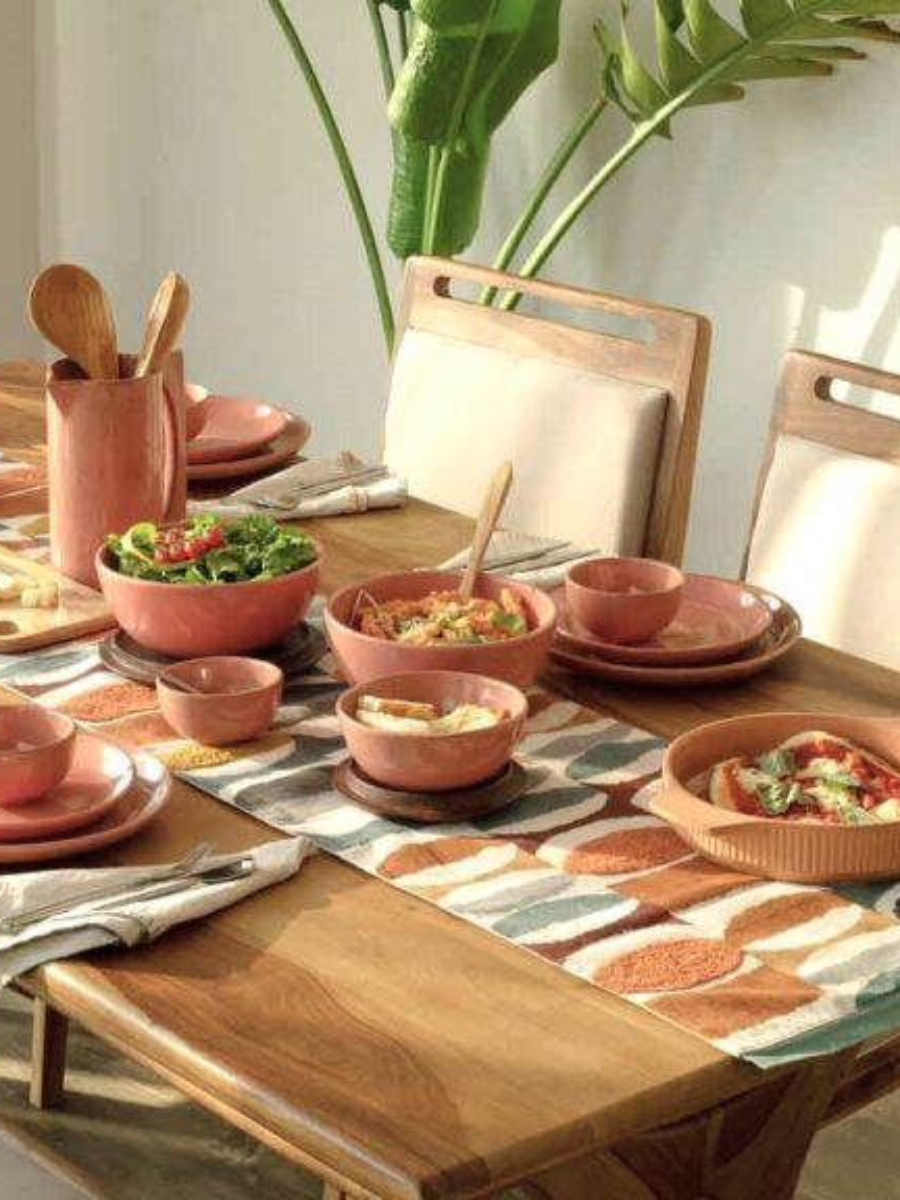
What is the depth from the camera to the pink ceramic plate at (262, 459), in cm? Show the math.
Edge pixels: (191, 482), (310, 426)
Actual size across the view ≈ 14.5 cm
Size in the image = √((310 − 191)² + (482 − 426)²) = 132 px
Focal length ≈ 2360 px
Distance from the camera = focal length × actual size ÷ size in the image = 2360 × 14.5 ÷ 132 = 259.2 cm
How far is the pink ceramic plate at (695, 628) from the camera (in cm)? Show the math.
Edge pixels: (560, 620), (774, 620)
Actual size across the view ≈ 18.5 cm
Size in the image = 774 − 560 = 214 px
Distance from the camera = focal length × actual size ÷ size in the image = 2360 × 18.5 ÷ 214 = 204.0 cm
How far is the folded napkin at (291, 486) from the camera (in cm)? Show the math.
Edge pixels: (200, 505), (406, 480)
Actual size across the view ≈ 21.7 cm
Size in the image = √((406 − 200)² + (505 − 480)²) = 208 px
Distance from the camera = focal length × actual size ÷ size in the image = 2360 × 21.7 ÷ 208 = 246.2 cm
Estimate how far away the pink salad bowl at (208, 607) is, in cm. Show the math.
Edge pixels: (96, 574), (321, 579)
Actual size across the view ≈ 18.8 cm
Size in the image = √((321 − 96)² + (579 − 574)²) = 225 px
Distance from the camera = focal length × actual size ÷ size in the image = 2360 × 18.8 ÷ 225 = 197.2 cm
